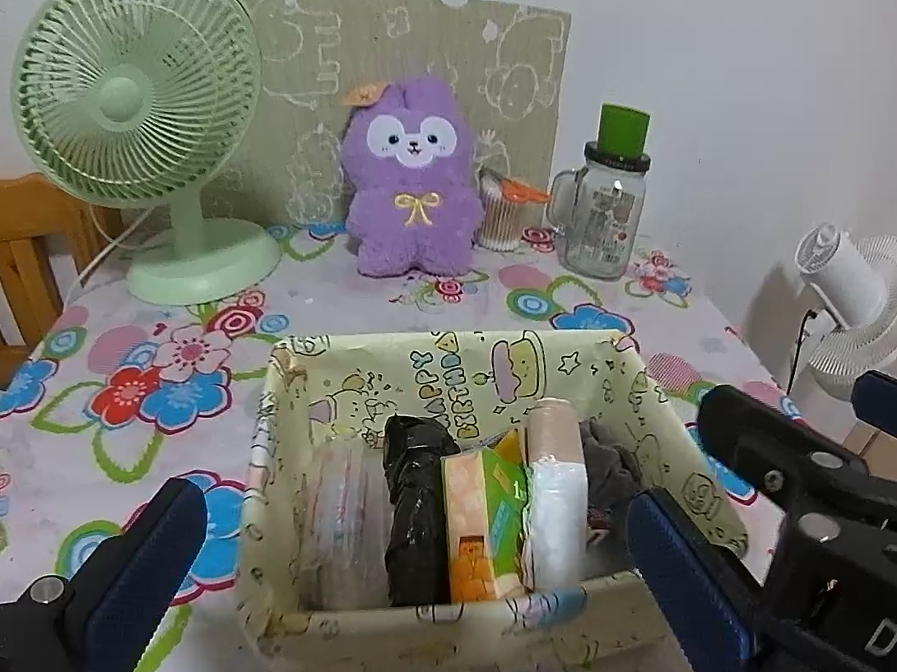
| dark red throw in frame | N |
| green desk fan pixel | 136,126 |
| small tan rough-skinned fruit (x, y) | no small tan rough-skinned fruit visible |
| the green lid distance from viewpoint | 443 mm |
